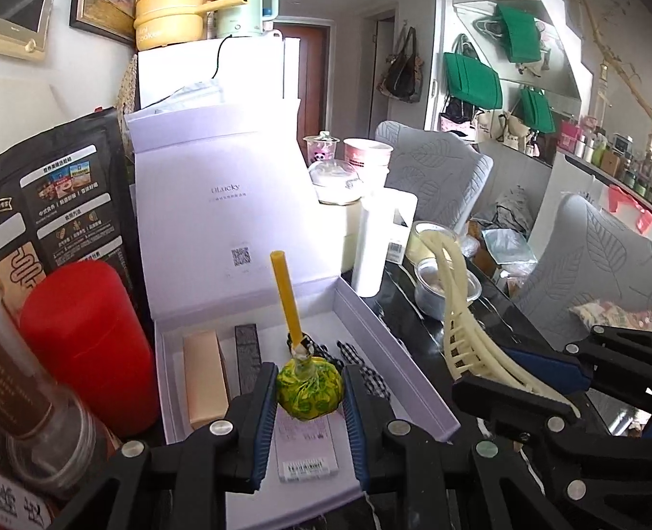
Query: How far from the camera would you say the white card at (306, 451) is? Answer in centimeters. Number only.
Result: 21.0
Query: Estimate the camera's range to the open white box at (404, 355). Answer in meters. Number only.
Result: 0.263
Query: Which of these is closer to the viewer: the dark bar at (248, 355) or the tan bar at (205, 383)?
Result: tan bar
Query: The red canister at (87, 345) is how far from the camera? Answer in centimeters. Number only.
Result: 14.8
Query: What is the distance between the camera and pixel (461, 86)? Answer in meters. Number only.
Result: 1.411
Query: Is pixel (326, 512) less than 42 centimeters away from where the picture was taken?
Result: yes
